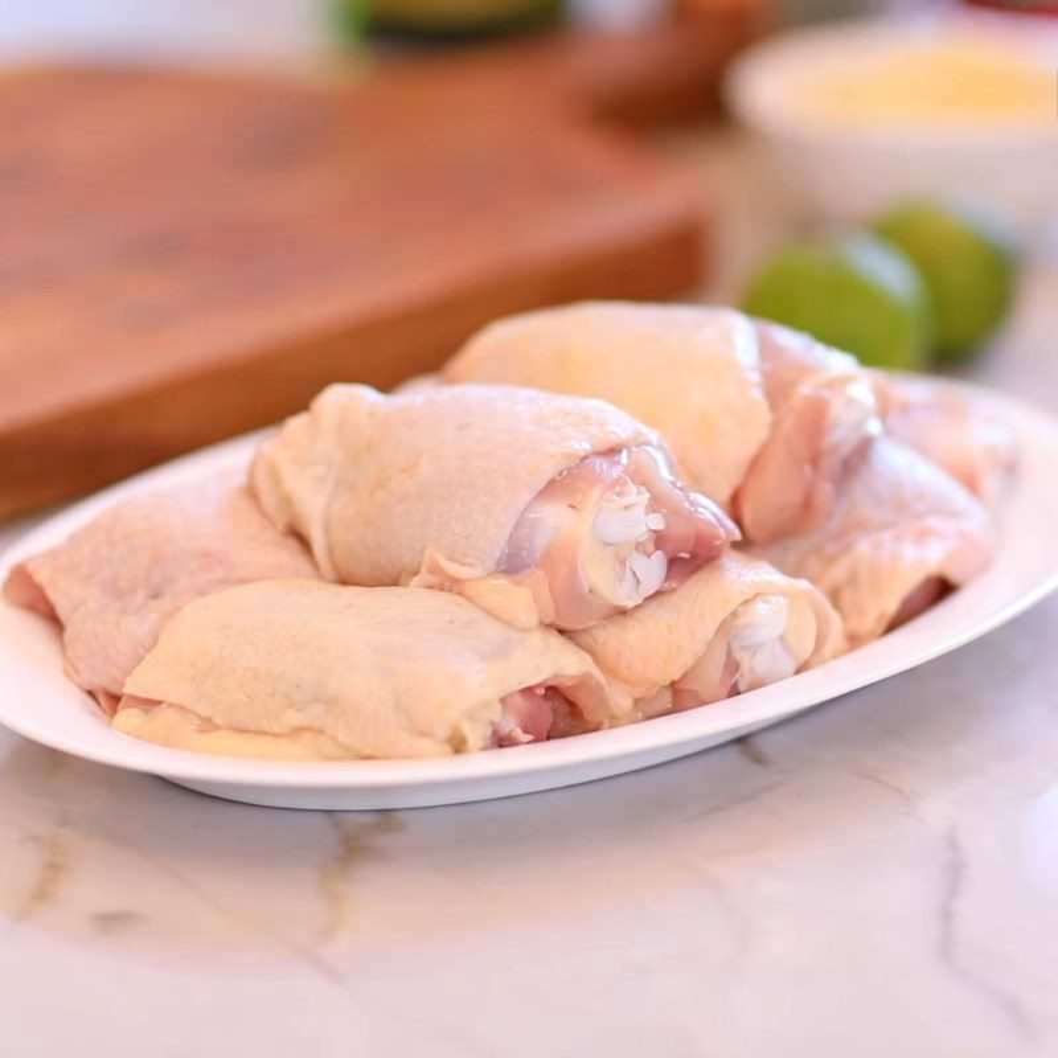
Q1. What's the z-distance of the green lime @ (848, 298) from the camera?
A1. It's roughly 0.844m from the lens.

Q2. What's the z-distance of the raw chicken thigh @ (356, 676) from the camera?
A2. It's roughly 0.626m from the lens.

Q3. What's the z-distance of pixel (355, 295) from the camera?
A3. It's roughly 0.906m from the lens.

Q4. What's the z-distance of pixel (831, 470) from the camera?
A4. It's roughly 0.688m from the lens.

